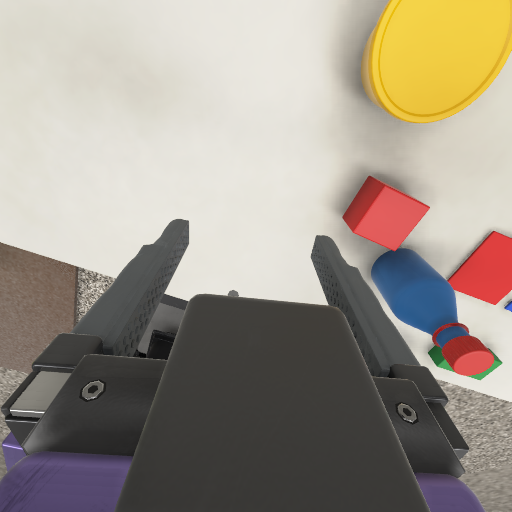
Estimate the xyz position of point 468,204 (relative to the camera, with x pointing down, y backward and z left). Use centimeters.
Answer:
(-6.5, -32.4, -26.8)

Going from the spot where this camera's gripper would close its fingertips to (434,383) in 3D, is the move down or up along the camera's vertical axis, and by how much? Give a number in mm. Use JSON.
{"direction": "down", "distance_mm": 48}

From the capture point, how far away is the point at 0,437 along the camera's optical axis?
2.19 metres

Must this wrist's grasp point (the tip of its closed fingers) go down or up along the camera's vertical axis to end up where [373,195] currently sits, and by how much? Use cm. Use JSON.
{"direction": "up", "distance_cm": 5.5}

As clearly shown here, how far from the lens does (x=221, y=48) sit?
0.26 meters

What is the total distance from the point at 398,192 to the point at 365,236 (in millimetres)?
56

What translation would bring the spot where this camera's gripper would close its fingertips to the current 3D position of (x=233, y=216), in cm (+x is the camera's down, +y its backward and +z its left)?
(-4.2, -17.5, 2.7)

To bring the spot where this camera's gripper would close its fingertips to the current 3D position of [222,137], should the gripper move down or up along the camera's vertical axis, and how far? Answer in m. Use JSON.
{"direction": "up", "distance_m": 0.126}

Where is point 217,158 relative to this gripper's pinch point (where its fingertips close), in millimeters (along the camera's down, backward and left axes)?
(-106, -140, 44)

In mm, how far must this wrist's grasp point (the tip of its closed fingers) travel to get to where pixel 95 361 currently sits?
120

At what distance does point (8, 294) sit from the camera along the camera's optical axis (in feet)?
4.53

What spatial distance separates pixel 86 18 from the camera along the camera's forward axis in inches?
9.83

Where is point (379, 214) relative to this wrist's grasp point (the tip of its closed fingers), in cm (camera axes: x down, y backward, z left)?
(-3.5, -11.5, -13.8)

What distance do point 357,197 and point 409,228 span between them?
0.224 ft

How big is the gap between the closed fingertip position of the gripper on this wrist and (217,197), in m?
0.18

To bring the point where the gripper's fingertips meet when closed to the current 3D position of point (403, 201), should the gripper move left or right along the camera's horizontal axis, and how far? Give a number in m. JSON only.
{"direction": "right", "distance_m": 0.160}

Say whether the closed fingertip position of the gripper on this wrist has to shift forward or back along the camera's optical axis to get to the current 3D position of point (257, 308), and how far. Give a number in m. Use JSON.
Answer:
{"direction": "back", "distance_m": 0.120}

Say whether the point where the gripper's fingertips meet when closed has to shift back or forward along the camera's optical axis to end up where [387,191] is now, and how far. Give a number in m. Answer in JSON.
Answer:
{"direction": "forward", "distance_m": 0.102}

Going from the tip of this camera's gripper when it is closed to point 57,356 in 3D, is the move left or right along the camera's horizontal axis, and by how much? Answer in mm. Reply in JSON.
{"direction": "left", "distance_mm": 49}

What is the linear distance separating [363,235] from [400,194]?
5.6 cm
